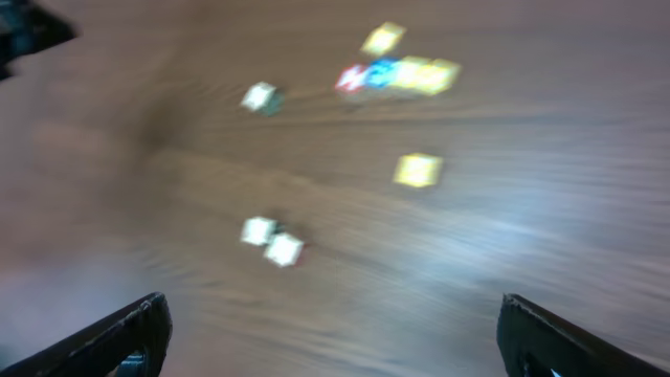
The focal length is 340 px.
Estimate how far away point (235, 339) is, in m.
0.433
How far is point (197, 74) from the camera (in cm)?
56.6
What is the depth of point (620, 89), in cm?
31.4
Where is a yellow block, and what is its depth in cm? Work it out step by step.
Position in the image: (417, 171)
Endpoints: (413, 186), (422, 154)
Apparent span = sqrt((422 - 413)**2 + (186 - 154)**2) = 33 px
Actual span ~ 3.5 cm
Distance = focal length * actual span / apparent span = 340 * 3.5 / 33 = 36.1 cm
